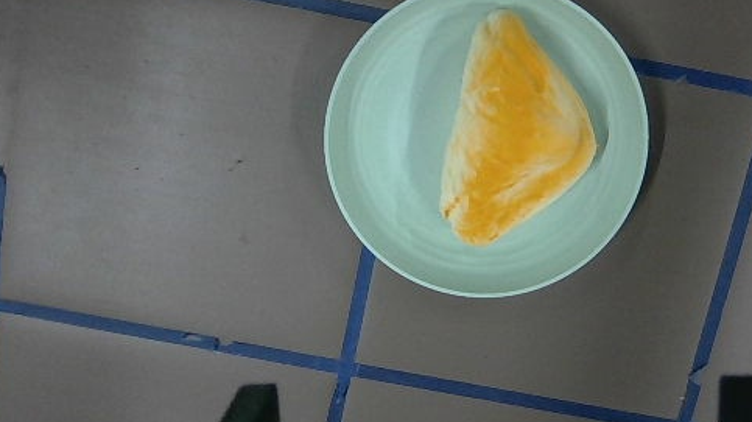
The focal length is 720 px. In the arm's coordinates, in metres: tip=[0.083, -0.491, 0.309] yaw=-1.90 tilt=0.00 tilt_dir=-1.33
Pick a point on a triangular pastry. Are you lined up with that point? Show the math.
Triangular pastry: at (522, 142)
Spot straight below the gripper: (461, 180)
Error right in the picture ≈ 0.035 m
Error up in the picture ≈ 0.024 m
Picture right, in the arm's axes = (cos(yaw), sin(yaw)) = (cos(-1.90), sin(-1.90)) = (-0.323, -0.946)
Picture up, in the arm's axes = (-sin(yaw), cos(yaw)) = (0.946, -0.323)
Move = error right * picture right + error up * picture up = 0.035 * (-0.323, -0.946) + 0.024 * (0.946, -0.323) = (0.011, -0.041) m
Target = tip + move = (0.083, -0.491) + (0.011, -0.041) = (0.094, -0.532) m
Distance to move = sqrt(0.011^2 + (-0.041)^2) = 0.042 m
Lined up (within 0.02 m)? 0.042 >= 0.02, so no
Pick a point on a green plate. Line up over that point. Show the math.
Green plate: at (394, 98)
Spot straight below the gripper: (461, 180)
Error right in the picture ≈ -0.040 m
Error up in the picture ≈ 0.049 m
Picture right, in the arm's axes = (cos(yaw), sin(yaw)) = (cos(-1.90), sin(-1.90)) = (-0.323, -0.946)
Picture up, in the arm's axes = (-sin(yaw), cos(yaw)) = (0.946, -0.323)
Move = error right * picture right + error up * picture up = -0.040 * (-0.323, -0.946) + 0.049 * (0.946, -0.323) = (0.059, 0.022) m
Target = tip + move = (0.083, -0.491) + (0.059, 0.022) = (0.142, -0.469) m
Distance to move = sqrt(0.059^2 + 0.022^2) = 0.063 m
Lined up before the move (within 0.02 m)? 0.063 >= 0.02, so no
